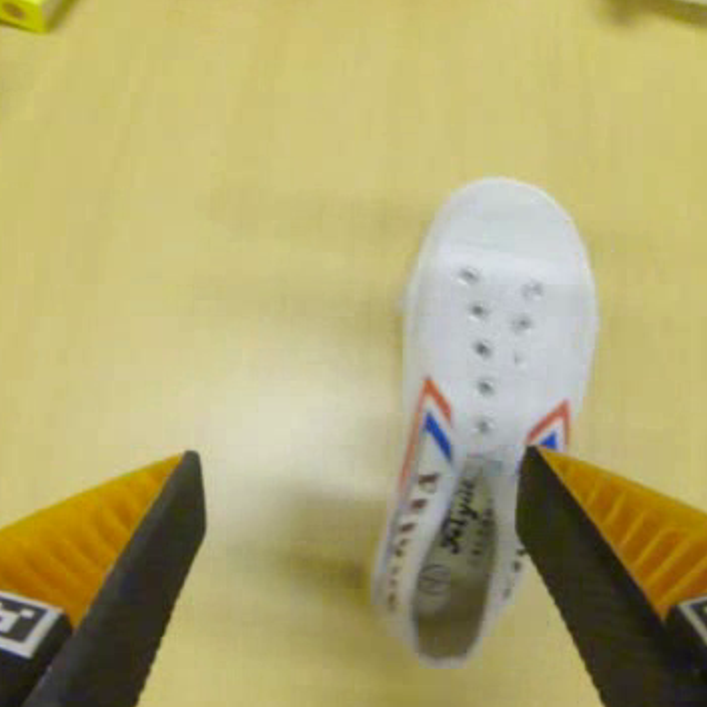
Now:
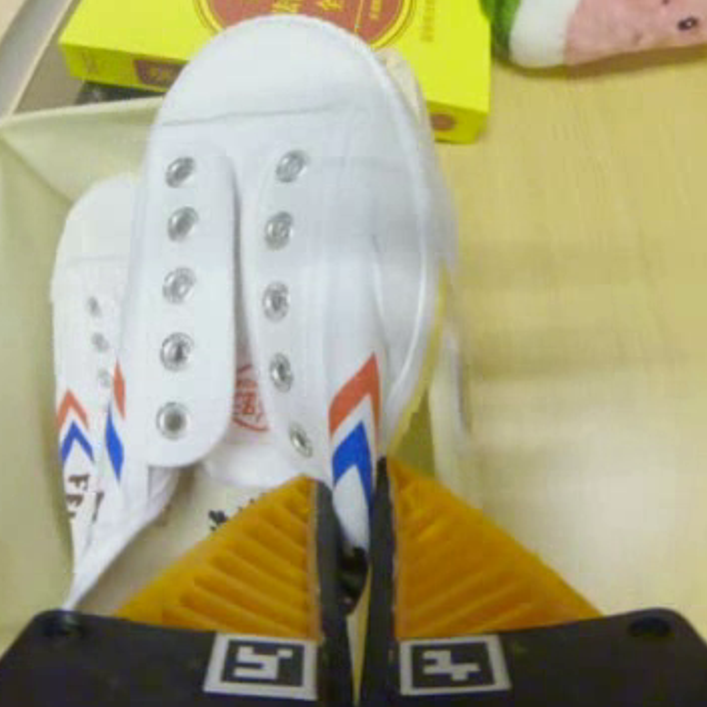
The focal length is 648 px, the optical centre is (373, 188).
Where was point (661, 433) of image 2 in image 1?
[15, 322]
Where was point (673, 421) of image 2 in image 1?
[30, 315]
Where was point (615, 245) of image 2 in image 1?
[77, 142]
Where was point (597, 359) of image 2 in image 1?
[1, 237]
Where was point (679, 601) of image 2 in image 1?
out of view
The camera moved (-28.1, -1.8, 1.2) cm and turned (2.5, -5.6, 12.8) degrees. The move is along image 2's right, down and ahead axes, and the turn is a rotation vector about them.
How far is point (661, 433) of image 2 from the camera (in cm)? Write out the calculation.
In image 1: (15, 322)
Lens distortion: too large to triangulate
Estimated depth: about 28.8 cm
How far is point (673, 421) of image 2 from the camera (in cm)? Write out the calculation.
In image 1: (30, 315)
Lens distortion: too large to triangulate
Estimated depth: about 29.1 cm
